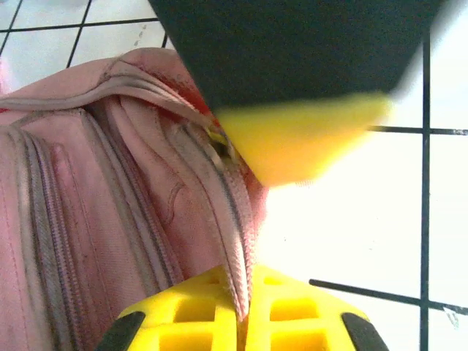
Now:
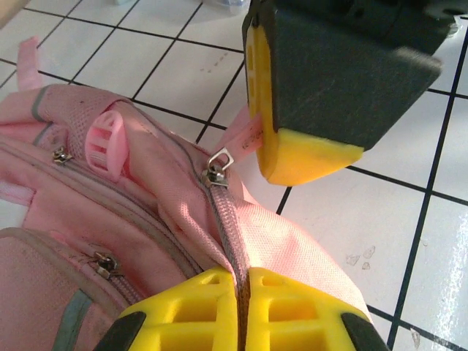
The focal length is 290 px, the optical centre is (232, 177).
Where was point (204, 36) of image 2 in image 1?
[113, 12]
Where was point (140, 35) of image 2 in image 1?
[40, 32]
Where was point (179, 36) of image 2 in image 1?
[85, 21]
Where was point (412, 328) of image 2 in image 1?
[445, 308]
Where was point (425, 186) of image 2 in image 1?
[421, 127]
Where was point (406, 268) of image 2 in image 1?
[421, 235]
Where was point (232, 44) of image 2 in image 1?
[146, 14]
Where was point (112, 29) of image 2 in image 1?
[6, 34]
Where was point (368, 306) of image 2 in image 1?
[386, 293]
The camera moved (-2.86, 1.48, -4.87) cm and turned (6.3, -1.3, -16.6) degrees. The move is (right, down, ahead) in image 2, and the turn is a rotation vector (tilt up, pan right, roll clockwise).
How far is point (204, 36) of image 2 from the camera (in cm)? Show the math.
In image 1: (113, 12)
Lens distortion: small
Corrected for the turn = (113, 12) rotated by (-6.3, 1.3, 16.6) degrees = (171, 29)
Shift in x = 171 - 204 = -33 px
Pixels from centre = 171 - 232 = -61 px
Depth = (focal length * move right - pixels from centre * move ahead) / shift = (290 * (-2.86) - (-61) * (-4.87)) / (-33) = (-829.4 - 297.07) / (-33) = -1126.47 / (-33) = 34.1 cm
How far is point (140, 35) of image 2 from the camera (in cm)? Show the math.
In image 1: (40, 32)
Lens distortion: small
Corrected for the turn = (40, 32) rotated by (-6.3, 1.3, 16.6) degrees = (101, 27)
Shift in x = 101 - 140 = -39 px
Pixels from centre = 101 - 232 = -131 px
Depth = (focal length * move right - pixels from centre * move ahead) / shift = (290 * (-2.86) - (-131) * (-4.87)) / (-39) = (-829.4 - 637.97) / (-39) = -1467.37 / (-39) = 37.6 cm
